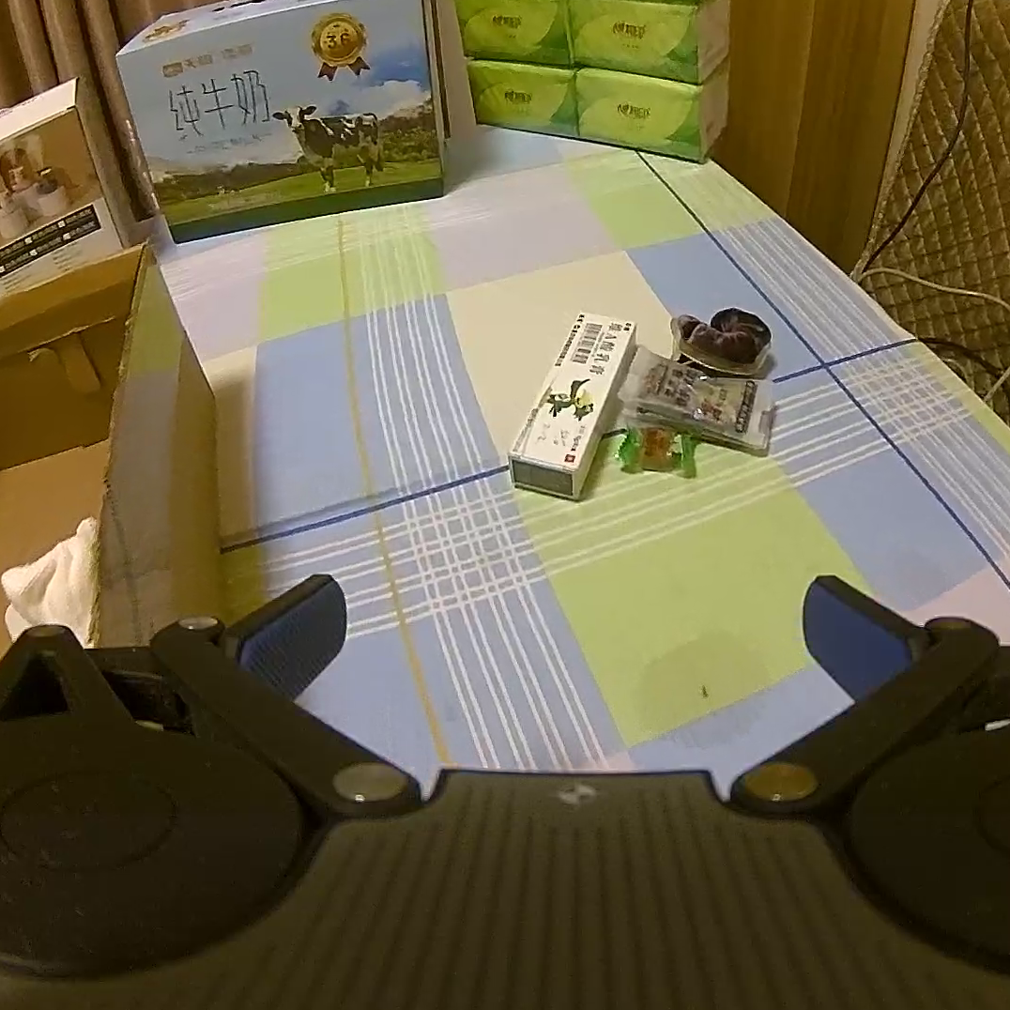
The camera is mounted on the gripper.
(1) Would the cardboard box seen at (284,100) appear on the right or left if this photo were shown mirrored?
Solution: right
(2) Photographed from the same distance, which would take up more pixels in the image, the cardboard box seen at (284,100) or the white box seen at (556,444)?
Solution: the cardboard box
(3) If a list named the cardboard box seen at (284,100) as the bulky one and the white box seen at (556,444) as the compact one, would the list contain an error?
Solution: no
